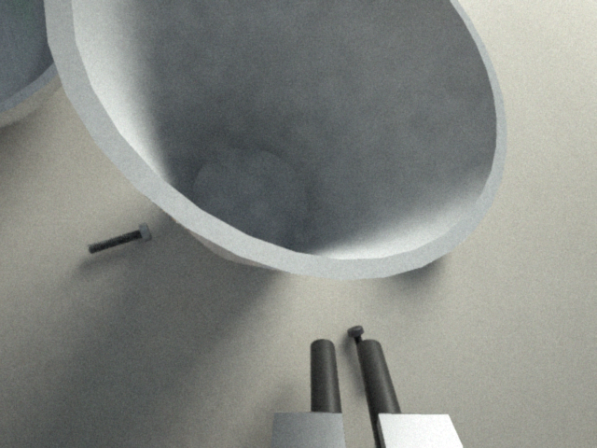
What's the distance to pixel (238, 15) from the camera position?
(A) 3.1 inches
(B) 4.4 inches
A
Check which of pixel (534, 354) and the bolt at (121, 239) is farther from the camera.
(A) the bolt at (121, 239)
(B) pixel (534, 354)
B
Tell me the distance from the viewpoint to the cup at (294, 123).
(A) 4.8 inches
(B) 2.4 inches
A
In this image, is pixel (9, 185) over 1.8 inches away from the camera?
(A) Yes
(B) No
A
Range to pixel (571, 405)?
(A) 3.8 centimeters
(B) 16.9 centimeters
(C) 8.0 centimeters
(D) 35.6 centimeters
B
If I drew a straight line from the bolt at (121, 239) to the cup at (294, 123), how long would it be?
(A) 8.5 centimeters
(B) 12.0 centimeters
A
